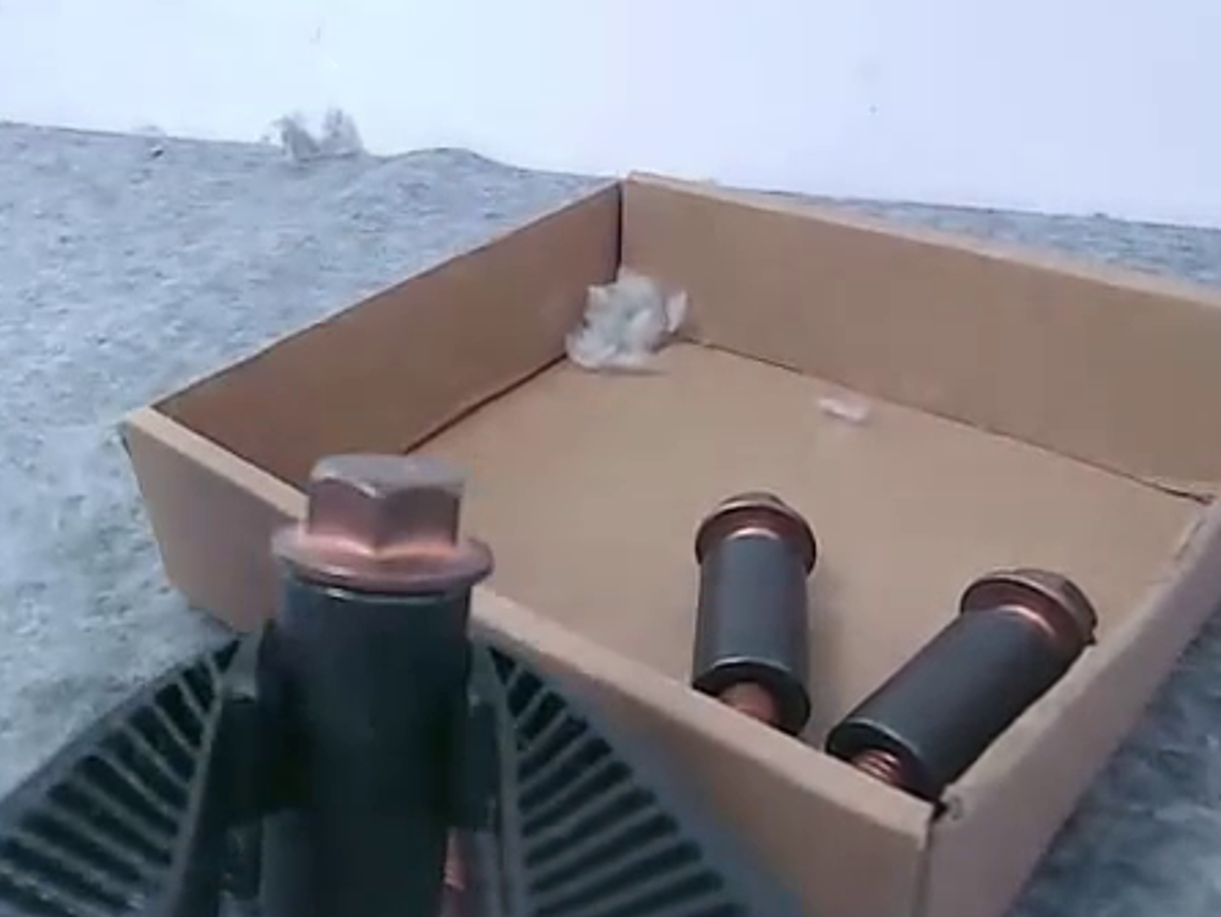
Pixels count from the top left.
In the image, should the copper bolt at <381, 532> move up or down to reach the small whitish scrap at <636, 316>? up
Across the image, toward the copper bolt at <381, 532>, which way does the cardboard box at <1074, 417> need to go? Left or right? left
In this photo, with respect to the small whitish scrap at <636, 316>, does the copper bolt at <381, 532> appear left or right? left
